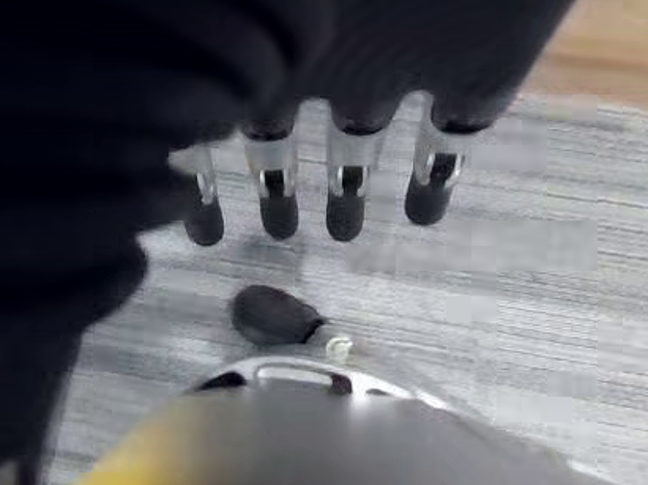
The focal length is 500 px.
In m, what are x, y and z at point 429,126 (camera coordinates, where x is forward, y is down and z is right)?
(0.142, -0.031, 0.028)

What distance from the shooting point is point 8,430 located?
0.07 meters

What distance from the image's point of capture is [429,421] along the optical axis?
11.2 centimetres

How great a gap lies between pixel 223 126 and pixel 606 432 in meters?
0.63

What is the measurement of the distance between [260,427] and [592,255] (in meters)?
0.59

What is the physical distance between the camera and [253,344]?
0.56 metres

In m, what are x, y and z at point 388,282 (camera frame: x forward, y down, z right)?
(0.587, 0.047, 0.074)

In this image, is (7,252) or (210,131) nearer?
(7,252)

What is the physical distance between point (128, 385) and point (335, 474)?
1.796ft

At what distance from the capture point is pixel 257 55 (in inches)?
2.42

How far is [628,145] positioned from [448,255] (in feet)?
0.80

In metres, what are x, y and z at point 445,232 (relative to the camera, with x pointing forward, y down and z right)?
(0.599, -0.011, 0.139)

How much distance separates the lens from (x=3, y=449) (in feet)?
0.22

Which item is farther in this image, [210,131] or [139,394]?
[139,394]

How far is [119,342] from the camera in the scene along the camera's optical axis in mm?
571

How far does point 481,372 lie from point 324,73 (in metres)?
0.54

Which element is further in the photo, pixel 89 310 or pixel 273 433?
pixel 273 433

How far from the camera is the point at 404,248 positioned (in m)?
0.59

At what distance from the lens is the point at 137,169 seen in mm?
72

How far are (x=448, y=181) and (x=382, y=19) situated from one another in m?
0.10

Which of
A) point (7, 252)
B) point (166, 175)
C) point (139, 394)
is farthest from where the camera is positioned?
point (139, 394)

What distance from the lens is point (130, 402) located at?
55.6cm

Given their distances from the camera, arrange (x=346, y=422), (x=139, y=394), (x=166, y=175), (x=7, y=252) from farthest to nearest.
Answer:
1. (x=139, y=394)
2. (x=346, y=422)
3. (x=166, y=175)
4. (x=7, y=252)
